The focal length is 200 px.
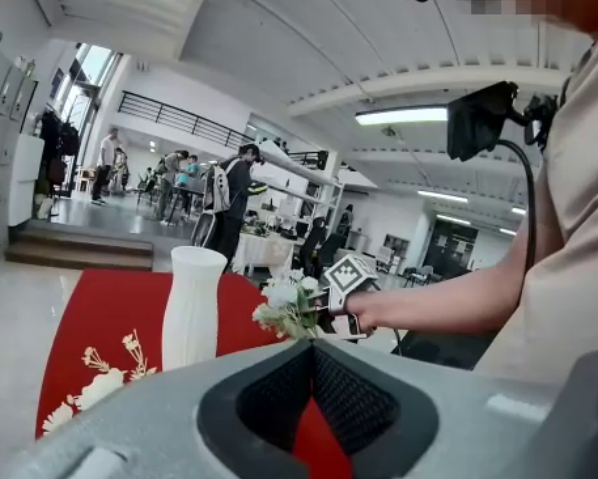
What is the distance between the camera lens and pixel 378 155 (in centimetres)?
385.3

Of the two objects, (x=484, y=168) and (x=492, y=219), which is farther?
(x=492, y=219)

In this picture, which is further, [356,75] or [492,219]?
[492,219]

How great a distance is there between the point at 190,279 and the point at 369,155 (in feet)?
14.913

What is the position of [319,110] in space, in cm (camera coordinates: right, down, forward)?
(32.8, -218.6, 299.5)

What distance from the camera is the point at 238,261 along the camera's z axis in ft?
6.336

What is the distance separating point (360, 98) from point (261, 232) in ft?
6.854

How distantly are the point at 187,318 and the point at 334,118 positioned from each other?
3.746 m

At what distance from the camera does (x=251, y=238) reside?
6.410 feet

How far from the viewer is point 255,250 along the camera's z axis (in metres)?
1.989

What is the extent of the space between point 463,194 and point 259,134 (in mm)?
8287

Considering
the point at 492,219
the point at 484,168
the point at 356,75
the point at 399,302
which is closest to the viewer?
the point at 399,302

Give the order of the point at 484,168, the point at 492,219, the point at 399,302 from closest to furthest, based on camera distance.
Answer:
1. the point at 399,302
2. the point at 484,168
3. the point at 492,219

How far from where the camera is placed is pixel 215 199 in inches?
70.61

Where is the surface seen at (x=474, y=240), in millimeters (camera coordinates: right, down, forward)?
(4508, 4, 4023)

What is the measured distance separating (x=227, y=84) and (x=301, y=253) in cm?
278.4

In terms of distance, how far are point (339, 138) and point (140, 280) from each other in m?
4.259

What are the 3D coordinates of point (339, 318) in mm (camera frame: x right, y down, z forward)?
(79, 158, 371)

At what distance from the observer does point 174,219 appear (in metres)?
3.627

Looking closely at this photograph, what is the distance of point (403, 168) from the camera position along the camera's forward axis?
3971 mm

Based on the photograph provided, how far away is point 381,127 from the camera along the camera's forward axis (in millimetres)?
2933

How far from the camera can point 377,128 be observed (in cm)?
301.2

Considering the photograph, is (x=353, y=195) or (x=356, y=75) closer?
(x=356, y=75)
